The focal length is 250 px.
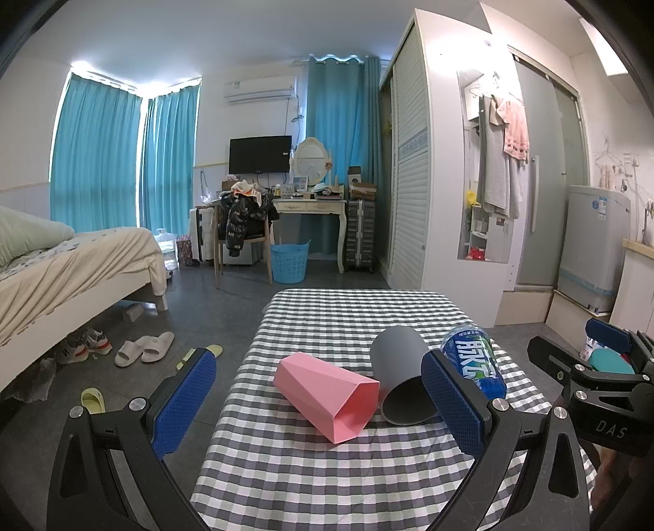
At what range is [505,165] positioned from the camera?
0.981 meters

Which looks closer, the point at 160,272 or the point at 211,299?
the point at 160,272

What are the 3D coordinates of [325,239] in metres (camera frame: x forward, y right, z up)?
(2.722, 0.089, 0.447)

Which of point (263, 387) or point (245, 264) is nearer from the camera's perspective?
point (263, 387)

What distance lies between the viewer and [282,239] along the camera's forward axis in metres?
2.776

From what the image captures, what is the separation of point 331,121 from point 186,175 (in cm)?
192.7

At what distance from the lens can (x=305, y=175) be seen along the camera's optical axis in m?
2.531

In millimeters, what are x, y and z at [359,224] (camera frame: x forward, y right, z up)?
(2315, 396, 529)

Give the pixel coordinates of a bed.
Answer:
(78,262)

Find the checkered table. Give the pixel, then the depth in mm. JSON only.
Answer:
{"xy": [311, 470], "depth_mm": 169}

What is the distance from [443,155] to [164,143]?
132.64 inches

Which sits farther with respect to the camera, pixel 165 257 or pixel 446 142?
pixel 165 257

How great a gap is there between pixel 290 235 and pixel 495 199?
6.954ft

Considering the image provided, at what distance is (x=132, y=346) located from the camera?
0.987m

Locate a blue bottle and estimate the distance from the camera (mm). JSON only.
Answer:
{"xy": [474, 360], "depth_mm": 209}

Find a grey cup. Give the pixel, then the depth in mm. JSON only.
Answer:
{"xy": [401, 380], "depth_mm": 198}

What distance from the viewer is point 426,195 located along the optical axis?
3.999 feet

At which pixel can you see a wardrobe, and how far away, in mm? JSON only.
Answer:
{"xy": [429, 163], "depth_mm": 1120}

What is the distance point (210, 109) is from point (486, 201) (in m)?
3.097

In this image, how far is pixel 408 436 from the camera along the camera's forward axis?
0.201 metres

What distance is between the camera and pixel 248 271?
2.419m

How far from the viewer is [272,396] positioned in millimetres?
258

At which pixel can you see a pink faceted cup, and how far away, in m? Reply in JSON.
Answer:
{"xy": [327, 392], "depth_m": 0.195}
